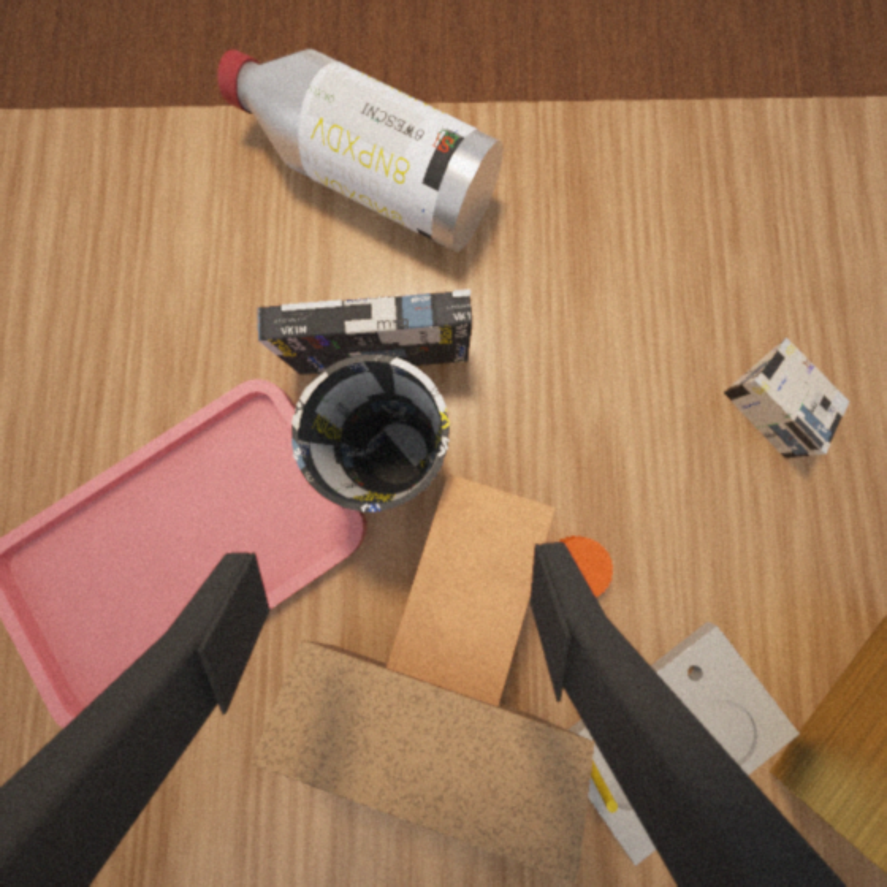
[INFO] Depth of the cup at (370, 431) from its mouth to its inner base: 0.095 m
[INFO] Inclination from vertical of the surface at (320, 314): 90°
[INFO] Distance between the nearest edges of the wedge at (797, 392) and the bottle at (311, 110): 0.199 m
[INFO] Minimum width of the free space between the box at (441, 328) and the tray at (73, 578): 0.015 m
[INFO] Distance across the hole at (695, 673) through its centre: 0.009 m
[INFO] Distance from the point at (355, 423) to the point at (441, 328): 0.074 m
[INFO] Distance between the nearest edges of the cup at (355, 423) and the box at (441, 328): 0.026 m
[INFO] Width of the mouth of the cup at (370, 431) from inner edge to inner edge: 0.063 m
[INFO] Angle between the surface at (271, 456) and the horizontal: 0°
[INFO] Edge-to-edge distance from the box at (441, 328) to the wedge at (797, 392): 0.170 m
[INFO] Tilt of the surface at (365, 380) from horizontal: 85°
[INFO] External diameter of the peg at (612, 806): 0.005 m
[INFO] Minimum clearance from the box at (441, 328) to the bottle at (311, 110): 0.047 m
